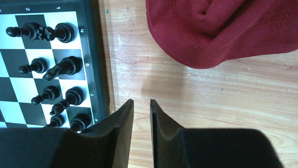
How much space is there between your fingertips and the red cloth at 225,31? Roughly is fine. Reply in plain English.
The Euclidean distance from the gripper fingertips to the red cloth at 225,31 is 9 cm.
